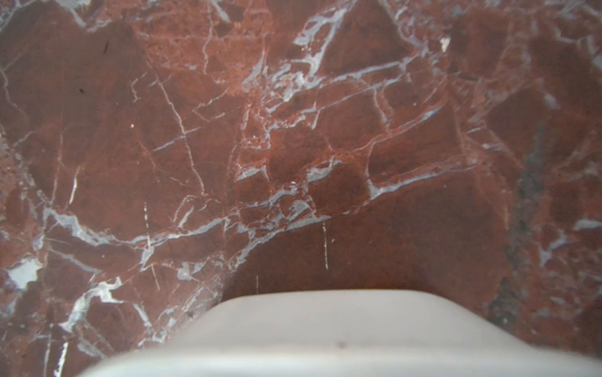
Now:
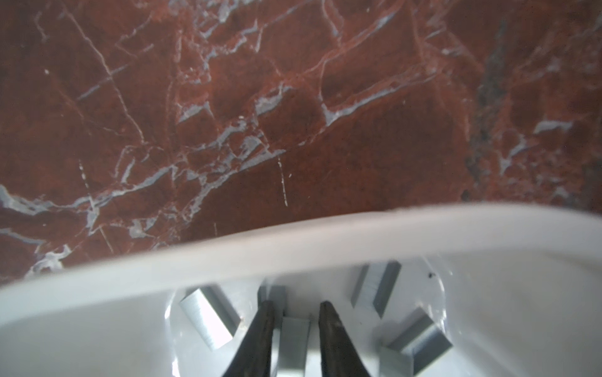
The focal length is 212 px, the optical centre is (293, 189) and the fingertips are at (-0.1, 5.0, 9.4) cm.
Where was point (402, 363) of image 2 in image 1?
out of view
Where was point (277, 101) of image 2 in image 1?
[327, 172]
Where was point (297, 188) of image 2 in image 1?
[339, 253]
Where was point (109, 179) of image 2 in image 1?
[168, 223]
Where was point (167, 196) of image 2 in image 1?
[217, 245]
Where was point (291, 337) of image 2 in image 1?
out of view
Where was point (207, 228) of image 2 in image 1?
[250, 280]
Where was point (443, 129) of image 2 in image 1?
[483, 216]
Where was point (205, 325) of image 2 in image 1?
out of view
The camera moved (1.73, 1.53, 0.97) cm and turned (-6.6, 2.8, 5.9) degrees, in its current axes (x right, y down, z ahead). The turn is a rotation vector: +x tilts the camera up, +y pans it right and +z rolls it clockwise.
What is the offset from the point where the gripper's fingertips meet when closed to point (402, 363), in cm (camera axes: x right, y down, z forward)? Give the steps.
Match in image 1: out of view, so can't triangulate
Depth by eye ≈ 9.1 cm
Right of the camera ≈ 4.7 cm
Down from the camera ≈ 7.0 cm
From the fingertips = (right, down, depth) - fingertips = (4.7, 7.0, 9.1) - (-0.1, 5.0, 9.4) = (4.8, 2.0, -0.3) cm
Between the fingers? maybe
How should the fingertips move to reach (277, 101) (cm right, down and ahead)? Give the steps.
Match in image 1: (327, 172)
Lens distortion: small, but non-square pixels can throw off triangulation
Depth by eye ≈ 9.4 cm
Right of the camera ≈ -0.7 cm
Down from the camera ≈ -3.7 cm
From the fingertips = (right, down, depth) - fingertips = (-0.7, -3.7, 9.4) - (-0.1, 5.0, 9.4) = (-0.6, -8.7, 0.0) cm
Between the fingers? no
